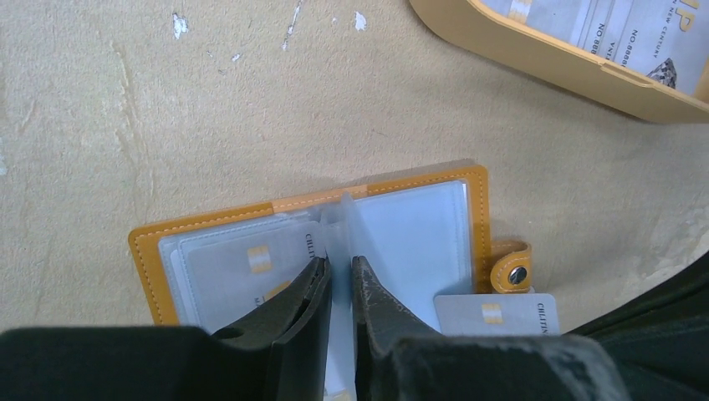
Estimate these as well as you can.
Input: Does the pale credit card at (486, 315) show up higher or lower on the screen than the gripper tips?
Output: lower
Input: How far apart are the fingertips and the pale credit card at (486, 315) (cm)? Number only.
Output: 7.6
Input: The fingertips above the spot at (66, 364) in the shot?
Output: yes
